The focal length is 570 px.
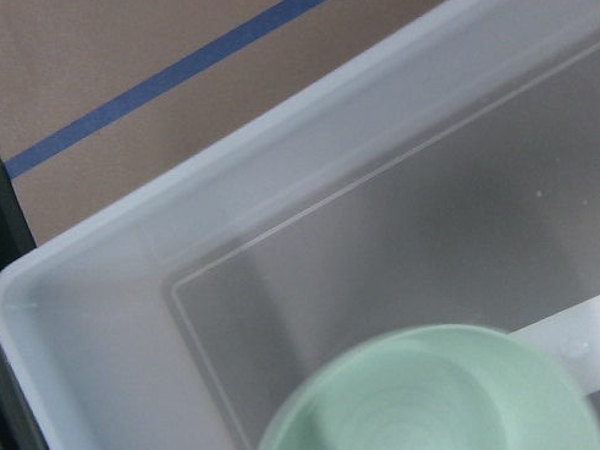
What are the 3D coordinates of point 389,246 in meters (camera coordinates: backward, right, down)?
(-0.319, 0.050, 0.012)

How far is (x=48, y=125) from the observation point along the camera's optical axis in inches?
13.73

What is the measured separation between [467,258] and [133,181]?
0.650 feet

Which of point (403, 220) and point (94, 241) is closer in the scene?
point (94, 241)

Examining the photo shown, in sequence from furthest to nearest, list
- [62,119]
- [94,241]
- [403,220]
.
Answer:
[62,119] → [403,220] → [94,241]

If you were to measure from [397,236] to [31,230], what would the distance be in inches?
8.98

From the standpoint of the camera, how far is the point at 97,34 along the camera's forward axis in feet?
1.165

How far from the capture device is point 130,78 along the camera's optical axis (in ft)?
1.149

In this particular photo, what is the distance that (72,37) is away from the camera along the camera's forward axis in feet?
1.166

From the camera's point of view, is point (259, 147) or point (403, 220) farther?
point (403, 220)

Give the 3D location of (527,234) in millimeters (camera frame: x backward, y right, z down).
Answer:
(-316, 124, 5)

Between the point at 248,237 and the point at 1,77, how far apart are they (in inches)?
7.43

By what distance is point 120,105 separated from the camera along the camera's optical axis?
0.348m

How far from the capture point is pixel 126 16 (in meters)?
0.356

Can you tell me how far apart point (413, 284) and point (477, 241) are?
42 millimetres

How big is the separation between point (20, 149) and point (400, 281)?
0.243 metres

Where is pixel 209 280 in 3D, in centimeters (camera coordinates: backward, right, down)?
(-32.4, -5.2, 3.2)

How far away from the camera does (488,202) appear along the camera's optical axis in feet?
1.050

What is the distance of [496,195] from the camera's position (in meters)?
0.320

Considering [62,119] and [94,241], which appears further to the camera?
[62,119]

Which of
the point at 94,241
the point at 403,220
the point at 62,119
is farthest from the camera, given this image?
the point at 62,119

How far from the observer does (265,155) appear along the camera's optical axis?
9.15 inches
